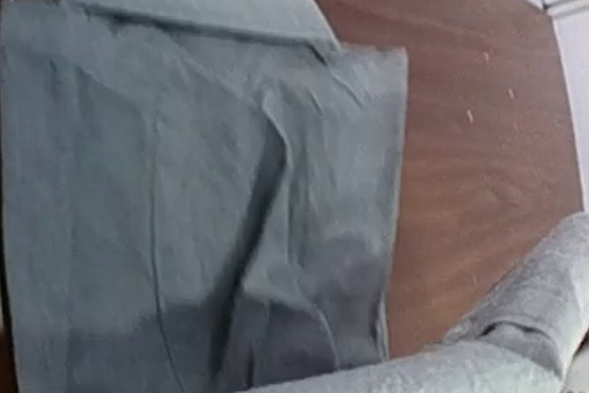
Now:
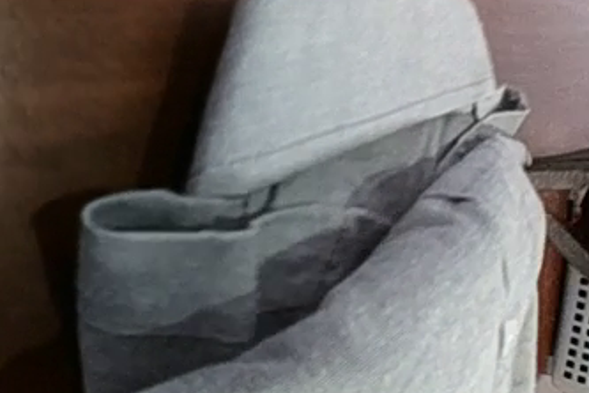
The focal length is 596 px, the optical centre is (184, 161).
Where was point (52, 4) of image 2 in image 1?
out of view
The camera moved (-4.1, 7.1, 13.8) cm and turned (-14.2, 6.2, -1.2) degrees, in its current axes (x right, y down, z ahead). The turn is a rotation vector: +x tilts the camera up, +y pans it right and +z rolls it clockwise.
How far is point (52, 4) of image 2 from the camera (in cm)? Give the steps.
In image 1: out of view, so can't triangulate
Estimated depth ≈ 10.4 cm
